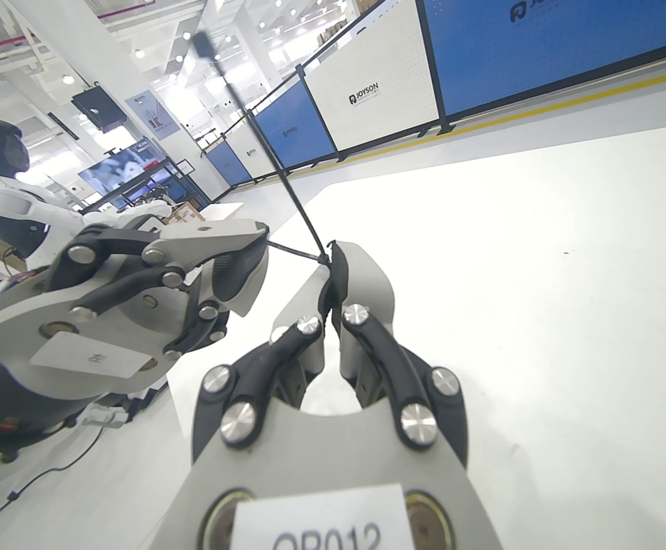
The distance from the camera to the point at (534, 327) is 191 mm.
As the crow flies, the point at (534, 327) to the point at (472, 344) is 48 mm.
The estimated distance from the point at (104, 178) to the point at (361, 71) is 4572 mm.
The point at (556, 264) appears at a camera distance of 218 mm.
